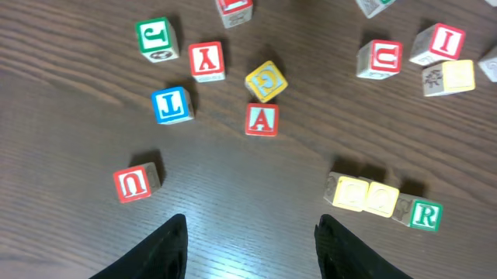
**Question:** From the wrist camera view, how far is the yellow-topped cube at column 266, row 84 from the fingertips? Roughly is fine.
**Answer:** Approximately 0.17 m.

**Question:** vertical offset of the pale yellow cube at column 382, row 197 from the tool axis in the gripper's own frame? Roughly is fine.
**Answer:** Shift 0.09 m down.

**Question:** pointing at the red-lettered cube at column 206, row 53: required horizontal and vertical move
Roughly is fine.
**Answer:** 0.04 m left and 0.04 m up, roughly.

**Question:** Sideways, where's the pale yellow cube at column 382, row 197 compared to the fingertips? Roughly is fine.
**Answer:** Just about 0.13 m right.

